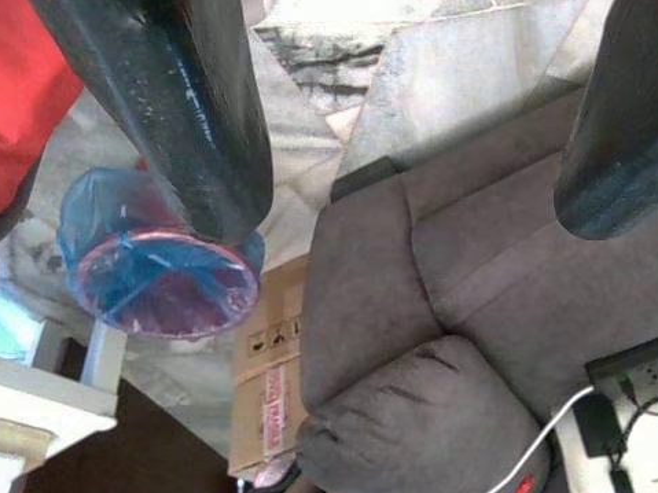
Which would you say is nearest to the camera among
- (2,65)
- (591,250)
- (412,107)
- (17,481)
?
(2,65)

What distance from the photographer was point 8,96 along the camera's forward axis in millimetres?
450

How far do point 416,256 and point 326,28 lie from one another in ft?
1.263

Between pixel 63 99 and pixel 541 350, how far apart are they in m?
0.659

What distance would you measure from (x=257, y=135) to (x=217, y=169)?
1.5 centimetres

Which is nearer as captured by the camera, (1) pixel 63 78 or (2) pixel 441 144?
(1) pixel 63 78

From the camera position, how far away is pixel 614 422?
32.92 inches

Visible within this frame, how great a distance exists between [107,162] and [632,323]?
2.987ft

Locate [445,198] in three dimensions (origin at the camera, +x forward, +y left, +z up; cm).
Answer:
(85.8, -18.8, 7.7)

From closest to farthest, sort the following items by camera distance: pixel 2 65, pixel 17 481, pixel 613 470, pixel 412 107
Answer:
pixel 2 65 < pixel 613 470 < pixel 412 107 < pixel 17 481

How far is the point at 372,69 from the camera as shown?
0.898 metres

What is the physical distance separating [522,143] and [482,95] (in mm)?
160

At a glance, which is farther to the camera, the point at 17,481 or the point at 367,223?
the point at 17,481

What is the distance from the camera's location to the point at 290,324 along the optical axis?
1137mm

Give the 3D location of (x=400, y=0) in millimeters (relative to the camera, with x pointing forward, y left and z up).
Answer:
(813, -110, 380)

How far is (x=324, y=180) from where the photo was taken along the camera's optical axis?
1.073m

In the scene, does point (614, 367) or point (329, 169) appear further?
point (329, 169)

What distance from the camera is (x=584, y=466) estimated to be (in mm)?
840

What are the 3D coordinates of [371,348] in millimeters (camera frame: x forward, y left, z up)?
(779, -62, -145)

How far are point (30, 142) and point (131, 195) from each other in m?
0.327

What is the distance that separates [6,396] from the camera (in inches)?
36.51

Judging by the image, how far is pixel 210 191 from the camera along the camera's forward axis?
0.241 feet

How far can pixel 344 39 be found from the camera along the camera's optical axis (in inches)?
33.68
